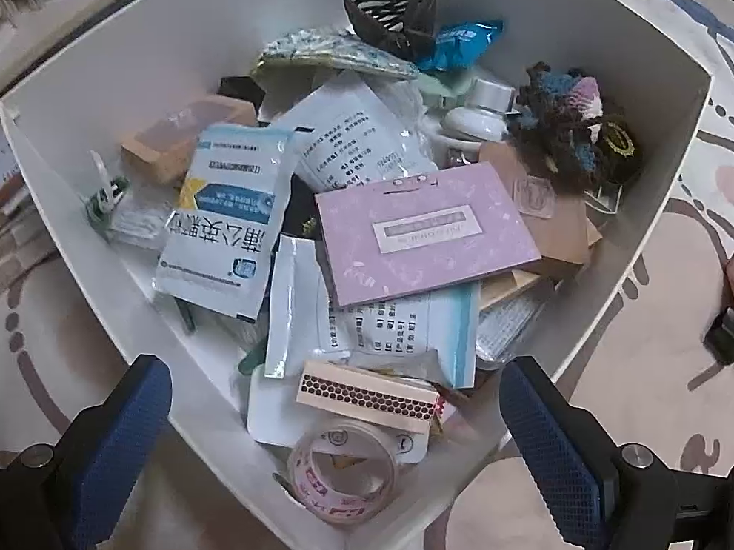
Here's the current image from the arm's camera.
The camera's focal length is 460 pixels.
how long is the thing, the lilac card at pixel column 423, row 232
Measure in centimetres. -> 9.3 centimetres
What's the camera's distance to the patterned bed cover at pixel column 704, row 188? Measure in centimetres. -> 26.8 centimetres
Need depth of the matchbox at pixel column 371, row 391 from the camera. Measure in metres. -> 0.174 metres
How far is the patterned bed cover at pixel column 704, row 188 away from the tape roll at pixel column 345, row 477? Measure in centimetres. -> 32.5 centimetres
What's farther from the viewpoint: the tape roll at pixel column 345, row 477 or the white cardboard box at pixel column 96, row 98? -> The white cardboard box
